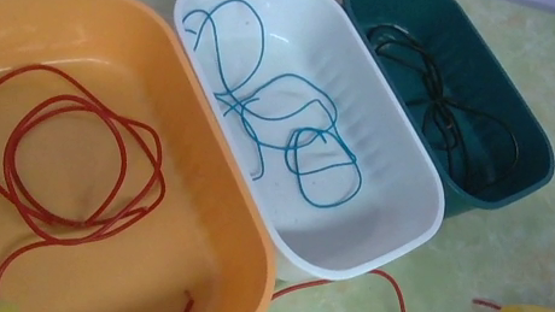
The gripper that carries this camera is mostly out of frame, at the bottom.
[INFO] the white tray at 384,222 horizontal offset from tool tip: right 10 cm
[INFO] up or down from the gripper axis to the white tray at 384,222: down
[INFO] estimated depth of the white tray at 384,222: 39 cm
